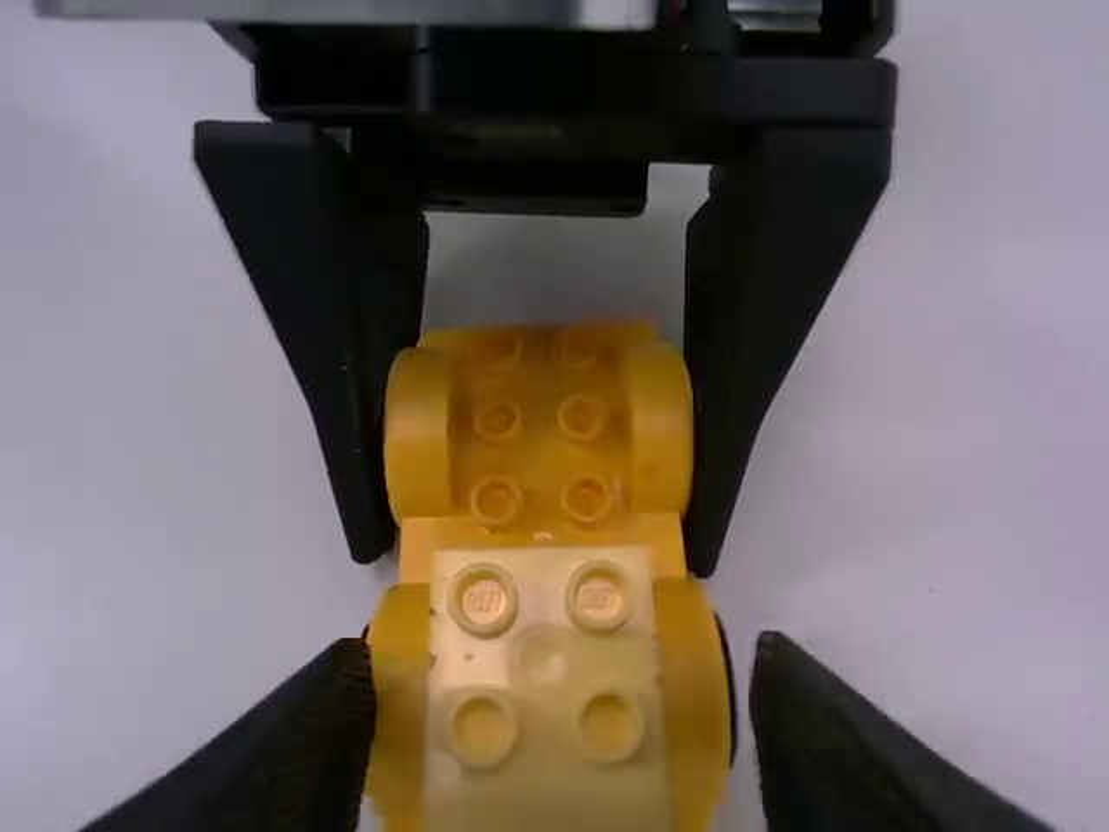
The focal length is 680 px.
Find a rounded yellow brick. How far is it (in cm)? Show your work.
Position in the image: (482, 602)
Endpoints: (483, 564), (483, 637)
Span in the image = 637 - 564 = 73 px
Physical span: about 1.1 cm
Depth = focal length * physical span / span in the image = 680 * 1.1 / 73 = 10.2 cm
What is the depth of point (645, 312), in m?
0.170
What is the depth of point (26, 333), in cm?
16.9
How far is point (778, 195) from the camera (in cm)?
9.4
